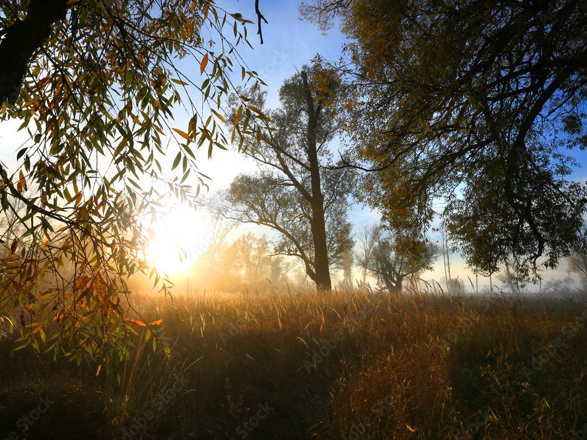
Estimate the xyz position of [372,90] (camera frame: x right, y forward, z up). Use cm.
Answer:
(206, 812, 339)

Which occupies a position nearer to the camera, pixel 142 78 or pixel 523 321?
pixel 142 78

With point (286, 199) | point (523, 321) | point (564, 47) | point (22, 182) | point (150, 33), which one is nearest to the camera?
point (22, 182)

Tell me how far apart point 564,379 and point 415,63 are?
6.97 metres

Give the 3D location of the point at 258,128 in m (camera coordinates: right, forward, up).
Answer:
(-0.29, 2.57, 0.76)

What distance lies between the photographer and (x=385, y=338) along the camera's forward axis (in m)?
4.86

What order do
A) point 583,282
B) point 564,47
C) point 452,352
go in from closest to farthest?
point 452,352
point 564,47
point 583,282

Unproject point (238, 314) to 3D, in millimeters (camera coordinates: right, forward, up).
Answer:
(-1166, 6574, -2021)

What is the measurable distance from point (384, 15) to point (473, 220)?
5.92m

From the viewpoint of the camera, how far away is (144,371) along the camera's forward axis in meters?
4.88

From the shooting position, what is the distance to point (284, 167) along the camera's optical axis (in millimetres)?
15245

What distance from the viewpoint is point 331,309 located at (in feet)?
20.5

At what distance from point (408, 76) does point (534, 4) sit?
273 cm

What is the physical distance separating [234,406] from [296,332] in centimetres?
183

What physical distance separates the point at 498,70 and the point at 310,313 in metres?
7.11

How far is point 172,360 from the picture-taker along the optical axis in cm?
515

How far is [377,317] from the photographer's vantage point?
18.3ft

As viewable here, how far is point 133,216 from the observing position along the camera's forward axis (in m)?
2.52

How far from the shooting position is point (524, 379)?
3.94m

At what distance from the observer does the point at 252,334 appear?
567 cm

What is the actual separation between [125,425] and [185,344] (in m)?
2.25

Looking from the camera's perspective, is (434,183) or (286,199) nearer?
(434,183)

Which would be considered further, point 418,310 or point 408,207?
point 408,207
